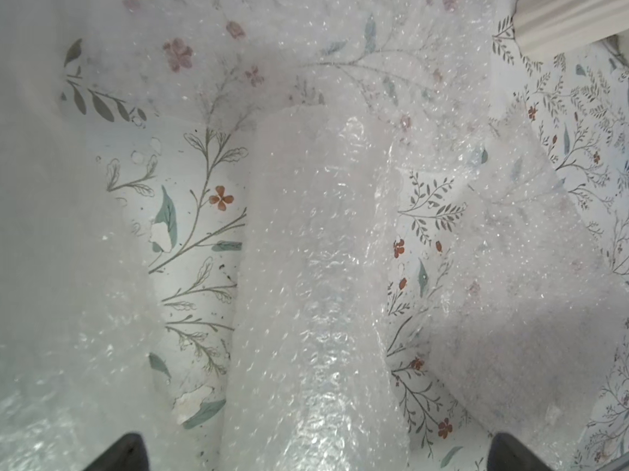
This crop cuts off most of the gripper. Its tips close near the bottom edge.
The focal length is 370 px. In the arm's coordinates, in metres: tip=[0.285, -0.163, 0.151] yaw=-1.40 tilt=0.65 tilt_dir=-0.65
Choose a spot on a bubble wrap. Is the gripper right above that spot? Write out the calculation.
Bubble wrap: pixel (316, 317)
Spot straight below the gripper: (206, 325)
Offset right in the image ≈ 0.038 m
Offset up in the image ≈ 0.014 m
Image right, in the arm's axes = (cos(yaw), sin(yaw)) = (cos(-1.40), sin(-1.40)) = (0.170, -0.985)
Image up, in the arm's axes = (-sin(yaw), cos(yaw)) = (0.985, 0.170)
Move = offset right · image right + offset up · image up = 0.038 · (0.170, -0.985) + 0.014 · (0.985, 0.170) = (0.020, -0.035) m
New position = tip + move = (0.285, -0.163) + (0.020, -0.035) = (0.305, -0.198) m
Length of the move = √(0.020² + (-0.035)²) = 0.040 m
Lined up (within 0.02 m)? 0.040 ≥ 0.02, so no
